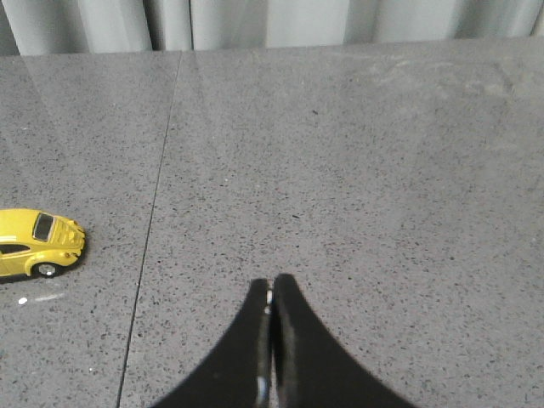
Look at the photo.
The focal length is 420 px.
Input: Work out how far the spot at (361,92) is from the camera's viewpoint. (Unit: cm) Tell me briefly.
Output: Looks like 52.5 centimeters.
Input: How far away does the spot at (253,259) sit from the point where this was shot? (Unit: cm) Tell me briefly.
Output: Depth: 32.5 centimeters.
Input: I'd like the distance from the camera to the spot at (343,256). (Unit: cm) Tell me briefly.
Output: 32.8 centimeters.
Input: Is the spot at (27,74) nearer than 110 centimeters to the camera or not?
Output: yes
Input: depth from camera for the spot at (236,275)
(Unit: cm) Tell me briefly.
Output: Roughly 31.4 centimeters from the viewpoint.
